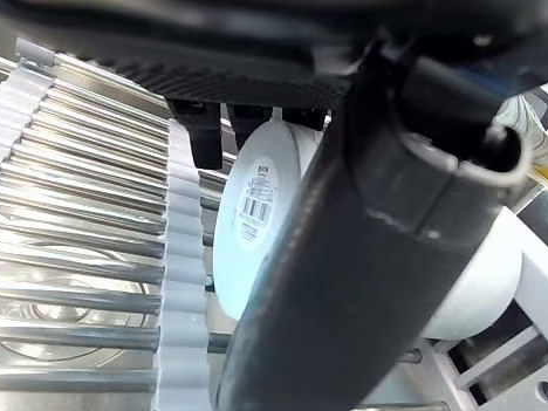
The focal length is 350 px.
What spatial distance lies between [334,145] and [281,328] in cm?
4.1

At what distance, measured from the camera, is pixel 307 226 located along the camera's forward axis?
0.069 m

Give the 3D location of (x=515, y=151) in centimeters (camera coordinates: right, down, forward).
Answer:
(4.3, -1.0, 5.9)

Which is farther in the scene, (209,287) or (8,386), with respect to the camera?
(209,287)

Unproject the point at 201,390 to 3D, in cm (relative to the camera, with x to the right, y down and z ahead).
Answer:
(-2.4, 6.1, 12.3)

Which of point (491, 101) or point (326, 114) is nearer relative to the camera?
point (491, 101)

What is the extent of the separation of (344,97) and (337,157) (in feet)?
0.038

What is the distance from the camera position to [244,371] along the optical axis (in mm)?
88

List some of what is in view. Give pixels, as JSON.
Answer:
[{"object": "sticker", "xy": [266, 199]}]

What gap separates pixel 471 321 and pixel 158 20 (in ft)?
0.548

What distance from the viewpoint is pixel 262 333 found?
0.080 meters

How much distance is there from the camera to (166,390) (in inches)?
4.60

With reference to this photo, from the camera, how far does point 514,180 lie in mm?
57

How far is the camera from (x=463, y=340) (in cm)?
17.0

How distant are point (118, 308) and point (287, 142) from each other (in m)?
0.084

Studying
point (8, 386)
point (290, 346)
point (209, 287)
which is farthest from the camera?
point (209, 287)

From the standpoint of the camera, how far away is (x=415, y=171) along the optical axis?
0.057 metres

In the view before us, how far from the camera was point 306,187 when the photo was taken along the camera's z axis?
2.77 inches
